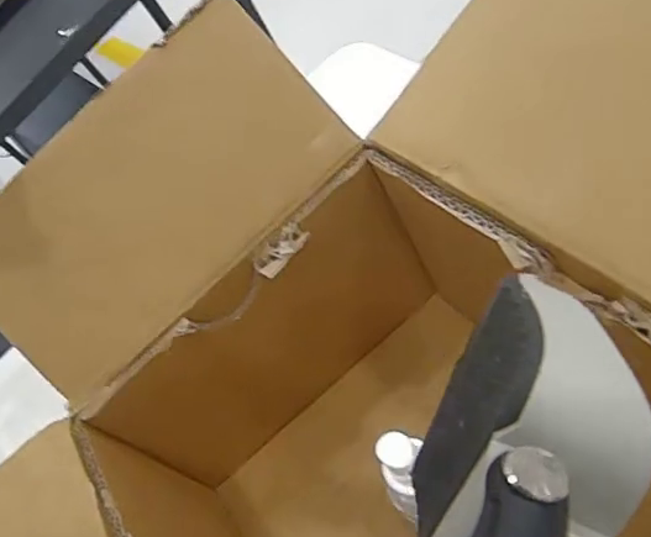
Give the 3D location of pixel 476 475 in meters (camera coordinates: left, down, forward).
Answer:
(-0.019, 0.028, 0.085)

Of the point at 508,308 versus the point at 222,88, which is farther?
the point at 222,88

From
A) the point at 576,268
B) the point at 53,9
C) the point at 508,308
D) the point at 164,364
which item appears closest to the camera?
the point at 508,308

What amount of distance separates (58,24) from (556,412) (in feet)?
2.494

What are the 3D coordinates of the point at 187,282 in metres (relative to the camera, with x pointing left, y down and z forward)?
(0.080, 0.009, 0.335)

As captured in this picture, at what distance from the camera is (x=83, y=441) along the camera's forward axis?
12.55 inches

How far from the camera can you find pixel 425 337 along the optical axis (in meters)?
0.438

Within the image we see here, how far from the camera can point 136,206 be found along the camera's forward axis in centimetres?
32.7

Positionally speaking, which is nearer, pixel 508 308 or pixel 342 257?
pixel 508 308

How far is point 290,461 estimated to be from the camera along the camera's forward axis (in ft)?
1.415

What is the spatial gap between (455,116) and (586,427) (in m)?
0.248

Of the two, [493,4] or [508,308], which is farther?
[493,4]

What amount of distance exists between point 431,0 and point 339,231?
147.2 cm

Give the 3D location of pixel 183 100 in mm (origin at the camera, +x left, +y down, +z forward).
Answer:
(80, -94, 326)

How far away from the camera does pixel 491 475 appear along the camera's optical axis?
0.268 ft

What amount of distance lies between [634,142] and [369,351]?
23.8 cm

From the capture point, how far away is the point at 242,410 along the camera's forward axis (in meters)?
0.405

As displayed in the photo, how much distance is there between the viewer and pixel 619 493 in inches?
3.42

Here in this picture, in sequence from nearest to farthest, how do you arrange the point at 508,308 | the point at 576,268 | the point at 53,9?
the point at 508,308
the point at 576,268
the point at 53,9

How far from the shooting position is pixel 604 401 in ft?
0.288

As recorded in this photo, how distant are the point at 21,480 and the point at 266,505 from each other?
6.81 inches

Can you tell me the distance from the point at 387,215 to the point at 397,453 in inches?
5.58

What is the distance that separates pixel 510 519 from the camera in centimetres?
7.7
